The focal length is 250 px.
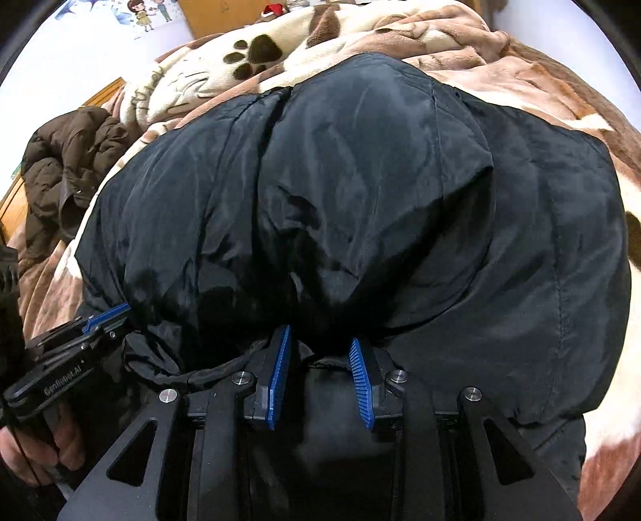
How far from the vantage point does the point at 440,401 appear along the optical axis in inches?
2.59

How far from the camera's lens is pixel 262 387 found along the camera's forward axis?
73 mm

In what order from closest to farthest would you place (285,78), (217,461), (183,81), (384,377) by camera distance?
(217,461), (384,377), (285,78), (183,81)

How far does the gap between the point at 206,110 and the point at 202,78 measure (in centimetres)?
9.9

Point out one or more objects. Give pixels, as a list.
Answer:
- brown jacket (72, 160)

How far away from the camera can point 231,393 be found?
2.68 inches

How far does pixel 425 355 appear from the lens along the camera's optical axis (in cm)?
10.6

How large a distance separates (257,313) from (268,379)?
4.1 centimetres

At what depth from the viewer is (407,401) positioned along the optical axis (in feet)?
0.21

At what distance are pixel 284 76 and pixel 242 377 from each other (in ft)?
1.57

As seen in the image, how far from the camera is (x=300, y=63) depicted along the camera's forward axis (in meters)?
0.36

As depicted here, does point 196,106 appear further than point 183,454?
Yes

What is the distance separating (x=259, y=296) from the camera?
0.11 metres

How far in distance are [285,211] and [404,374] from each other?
80 millimetres

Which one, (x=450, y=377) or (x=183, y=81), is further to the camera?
(x=183, y=81)

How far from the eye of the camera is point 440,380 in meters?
0.10

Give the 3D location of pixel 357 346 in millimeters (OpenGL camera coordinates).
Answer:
(16, -32, -97)

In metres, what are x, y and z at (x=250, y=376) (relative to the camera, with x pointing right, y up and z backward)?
(-0.023, -0.037, -0.076)
